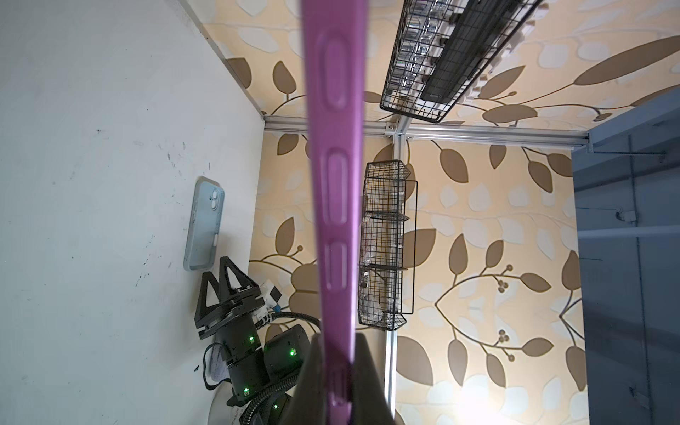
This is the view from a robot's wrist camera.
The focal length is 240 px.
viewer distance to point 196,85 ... 40.2 centimeters
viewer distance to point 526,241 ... 68.4 centimeters
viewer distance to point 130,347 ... 30.7 centimeters
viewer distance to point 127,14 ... 27.9 centimeters
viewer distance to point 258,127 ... 65.3 centimeters
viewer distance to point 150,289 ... 33.4 centimeters
